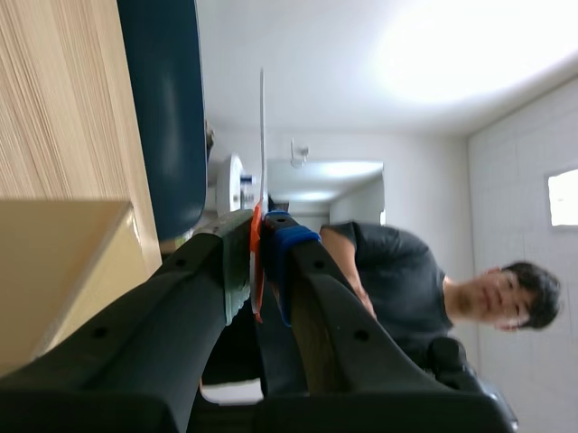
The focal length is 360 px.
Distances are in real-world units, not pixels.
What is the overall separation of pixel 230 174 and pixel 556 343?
6.959 ft

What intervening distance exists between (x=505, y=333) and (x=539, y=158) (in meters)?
1.146

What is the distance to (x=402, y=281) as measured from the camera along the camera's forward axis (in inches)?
40.09

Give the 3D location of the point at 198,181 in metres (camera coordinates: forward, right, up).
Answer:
(0.604, -0.164, 0.056)

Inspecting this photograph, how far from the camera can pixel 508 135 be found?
2310 mm

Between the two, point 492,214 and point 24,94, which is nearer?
point 24,94

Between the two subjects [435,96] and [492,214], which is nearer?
[435,96]

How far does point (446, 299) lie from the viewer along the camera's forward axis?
1.059 metres

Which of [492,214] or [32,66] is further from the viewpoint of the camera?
[492,214]

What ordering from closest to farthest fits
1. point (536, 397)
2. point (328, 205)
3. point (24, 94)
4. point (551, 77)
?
point (24, 94)
point (551, 77)
point (536, 397)
point (328, 205)

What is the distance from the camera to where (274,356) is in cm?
92.9

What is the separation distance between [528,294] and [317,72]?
4.766ft

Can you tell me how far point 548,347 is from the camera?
6.478 ft

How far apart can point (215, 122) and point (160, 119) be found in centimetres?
209.9

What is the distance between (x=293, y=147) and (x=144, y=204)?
2.252 metres

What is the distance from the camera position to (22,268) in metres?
0.134

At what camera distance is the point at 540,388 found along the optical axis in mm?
2024

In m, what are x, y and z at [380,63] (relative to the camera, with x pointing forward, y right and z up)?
(1.785, 0.438, 0.767)

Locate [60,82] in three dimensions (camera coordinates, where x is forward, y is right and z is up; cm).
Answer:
(29.3, -19.7, 11.1)

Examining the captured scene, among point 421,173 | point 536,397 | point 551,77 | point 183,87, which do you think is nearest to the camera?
point 183,87

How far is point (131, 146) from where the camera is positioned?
1.487 feet

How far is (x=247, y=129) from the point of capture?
2686 mm

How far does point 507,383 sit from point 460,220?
3.740 feet
